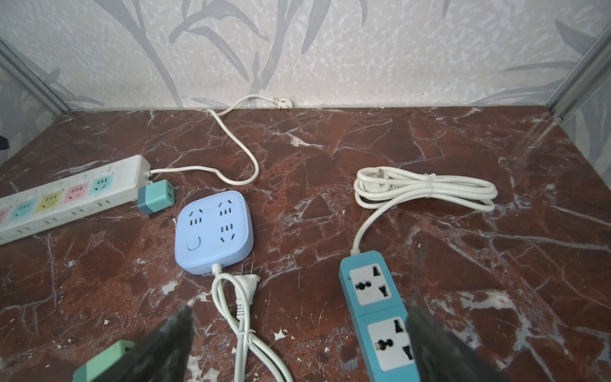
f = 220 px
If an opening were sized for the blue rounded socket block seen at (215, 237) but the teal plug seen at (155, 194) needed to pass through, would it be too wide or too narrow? Too wide.
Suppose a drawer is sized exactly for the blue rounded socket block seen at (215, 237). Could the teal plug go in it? Yes.
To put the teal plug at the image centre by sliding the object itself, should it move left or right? Right.
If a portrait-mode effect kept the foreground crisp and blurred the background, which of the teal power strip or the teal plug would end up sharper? The teal power strip.
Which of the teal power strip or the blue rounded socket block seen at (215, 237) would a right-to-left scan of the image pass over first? The teal power strip.
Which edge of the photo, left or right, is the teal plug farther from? Right.
